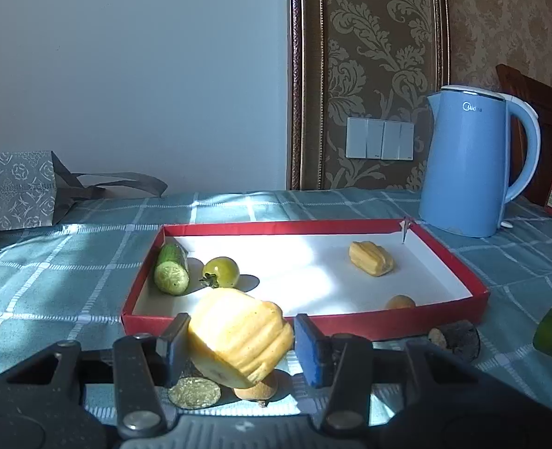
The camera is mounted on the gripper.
The z-distance from the camera to pixel (204, 92) is 692 mm.
Out of pixel (60, 319) and pixel (306, 72), the one further from the camera is pixel (306, 72).
Measured from the camera, pixel (162, 141) sits behind pixel (316, 229) by 283 mm.
The z-distance from the camera to pixel (337, 69) is 679 mm.
The camera sees pixel (219, 39) at a depth of 657 mm.
The direct distance between pixel (219, 39) and pixel (337, 69) works out to 256 mm.
